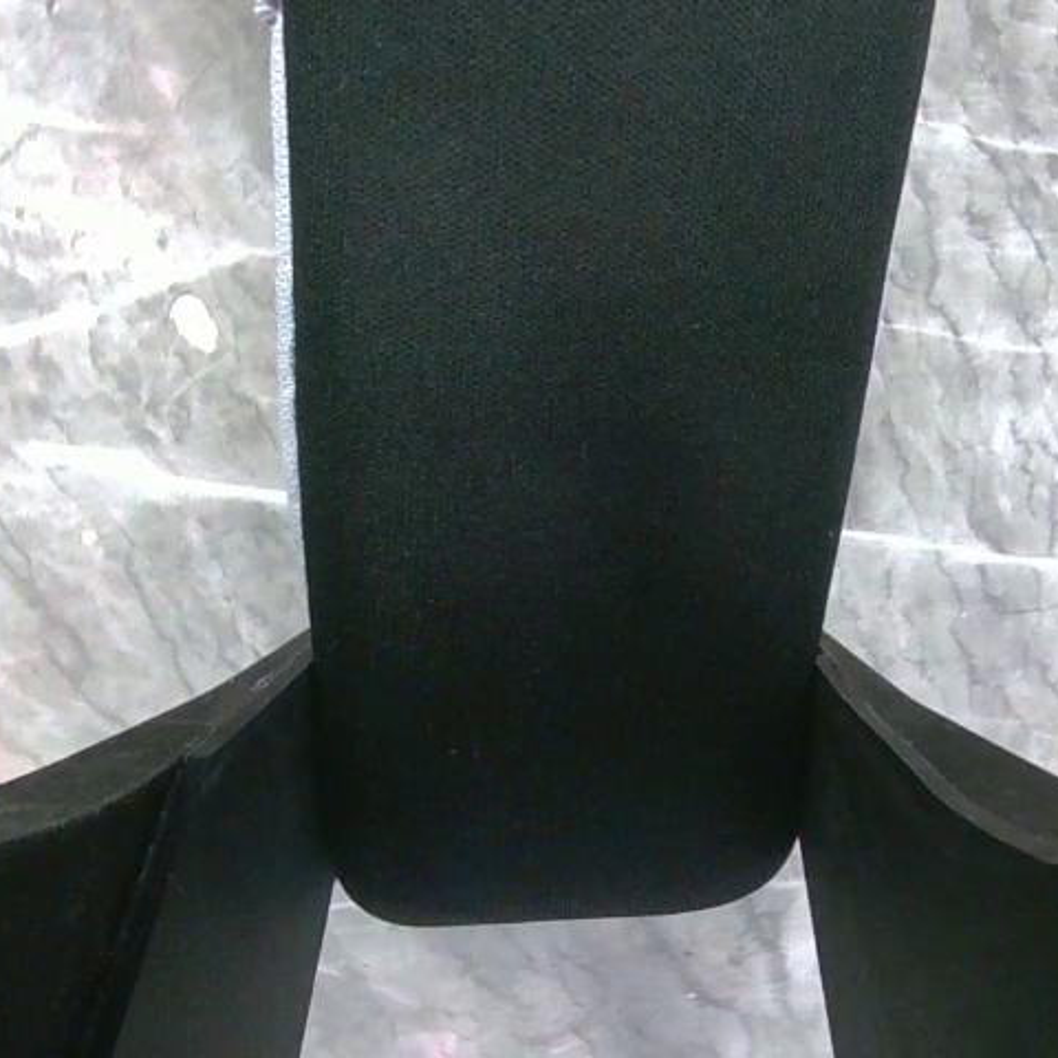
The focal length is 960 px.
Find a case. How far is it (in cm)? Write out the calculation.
Pixel: (585, 422)
Edge pixels: (298, 462), (851, 462)
Span in pixels = 851 − 298 = 553 px
Real span ≈ 6.3 cm
Distance = focal length × real span / span in pixels = 960 × 6.3 / 553 = 10.9 cm
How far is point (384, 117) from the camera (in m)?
0.093
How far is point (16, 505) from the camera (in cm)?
14.7
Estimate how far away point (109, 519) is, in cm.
15.0
